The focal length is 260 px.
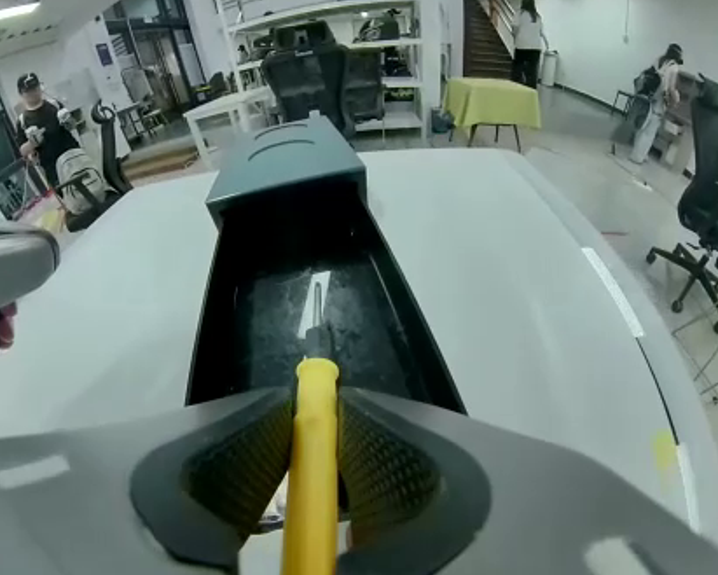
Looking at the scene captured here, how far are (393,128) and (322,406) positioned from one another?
127.52 inches

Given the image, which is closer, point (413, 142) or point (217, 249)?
point (217, 249)

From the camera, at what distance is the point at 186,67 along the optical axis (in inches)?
165.10

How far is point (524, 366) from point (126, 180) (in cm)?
245.4

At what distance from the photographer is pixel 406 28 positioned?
2.259 meters

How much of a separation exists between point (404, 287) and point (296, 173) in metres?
0.148

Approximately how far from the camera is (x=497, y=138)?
2568mm

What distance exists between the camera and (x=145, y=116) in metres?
3.460

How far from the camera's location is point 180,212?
351 mm

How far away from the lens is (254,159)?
0.879 ft

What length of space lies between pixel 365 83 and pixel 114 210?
212.8 centimetres

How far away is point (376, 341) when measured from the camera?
0.192 meters

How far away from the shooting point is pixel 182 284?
24.5 centimetres

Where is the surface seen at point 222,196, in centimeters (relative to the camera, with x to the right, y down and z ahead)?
(-12.1, -8.2, 20.8)

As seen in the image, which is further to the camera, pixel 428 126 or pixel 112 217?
pixel 428 126

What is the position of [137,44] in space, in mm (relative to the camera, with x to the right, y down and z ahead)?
(-4351, -4951, 2883)

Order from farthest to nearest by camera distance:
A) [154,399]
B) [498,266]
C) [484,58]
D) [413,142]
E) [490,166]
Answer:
[484,58]
[413,142]
[490,166]
[498,266]
[154,399]
